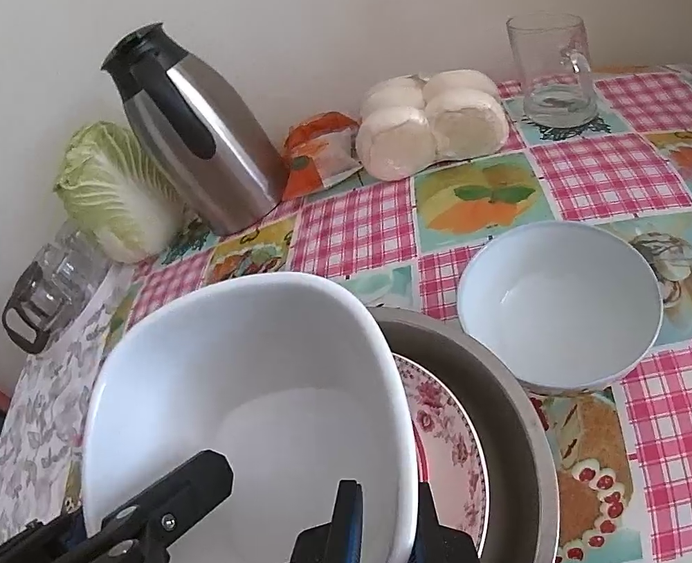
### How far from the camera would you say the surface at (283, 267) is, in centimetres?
41.4 centimeters

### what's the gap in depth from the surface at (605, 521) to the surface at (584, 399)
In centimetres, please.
5.0 centimeters

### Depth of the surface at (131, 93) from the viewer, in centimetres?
39.0 centimeters

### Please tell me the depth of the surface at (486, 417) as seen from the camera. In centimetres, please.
17.7 centimeters

